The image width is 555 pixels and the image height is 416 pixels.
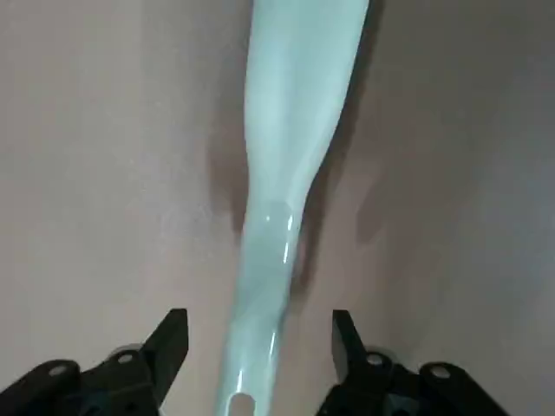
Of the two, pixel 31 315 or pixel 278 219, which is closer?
pixel 278 219

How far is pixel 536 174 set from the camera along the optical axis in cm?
17.7

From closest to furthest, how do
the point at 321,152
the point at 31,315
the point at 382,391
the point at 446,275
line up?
the point at 382,391
the point at 321,152
the point at 446,275
the point at 31,315

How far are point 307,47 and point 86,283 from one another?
0.20 meters

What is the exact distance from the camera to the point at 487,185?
0.18 m

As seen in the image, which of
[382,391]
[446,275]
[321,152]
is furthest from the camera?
[446,275]

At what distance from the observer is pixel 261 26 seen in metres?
0.13

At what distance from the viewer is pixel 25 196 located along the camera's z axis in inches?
7.77

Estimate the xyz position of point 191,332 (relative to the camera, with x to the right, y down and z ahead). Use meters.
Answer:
(-0.059, 0.081, 0.227)

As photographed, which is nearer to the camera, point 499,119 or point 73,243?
point 499,119

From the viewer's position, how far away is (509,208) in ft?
0.60

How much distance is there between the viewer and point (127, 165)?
187 millimetres

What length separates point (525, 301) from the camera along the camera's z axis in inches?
8.04

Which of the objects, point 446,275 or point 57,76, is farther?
point 446,275

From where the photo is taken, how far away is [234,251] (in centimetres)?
20.3

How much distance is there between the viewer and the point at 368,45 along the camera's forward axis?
0.16 metres

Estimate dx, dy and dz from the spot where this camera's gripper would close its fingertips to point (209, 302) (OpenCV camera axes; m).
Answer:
(-0.037, 0.007, 0.061)

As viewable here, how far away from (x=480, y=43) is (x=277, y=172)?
0.376ft

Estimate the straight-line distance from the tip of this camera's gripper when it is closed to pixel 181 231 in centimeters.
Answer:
7.7

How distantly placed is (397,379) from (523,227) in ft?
0.47

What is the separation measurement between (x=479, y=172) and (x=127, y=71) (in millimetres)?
190

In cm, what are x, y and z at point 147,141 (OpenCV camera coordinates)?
(-7.1, -3.9, 18.2)

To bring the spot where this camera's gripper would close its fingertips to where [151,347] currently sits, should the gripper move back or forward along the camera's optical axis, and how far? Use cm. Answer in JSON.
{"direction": "back", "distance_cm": 4.4}

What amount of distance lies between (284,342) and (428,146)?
0.15 m

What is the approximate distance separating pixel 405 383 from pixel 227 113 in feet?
0.47

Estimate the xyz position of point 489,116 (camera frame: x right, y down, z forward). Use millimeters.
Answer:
(106, -48, 167)

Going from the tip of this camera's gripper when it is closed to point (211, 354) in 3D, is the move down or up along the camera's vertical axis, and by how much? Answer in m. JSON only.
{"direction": "down", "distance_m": 0.048}
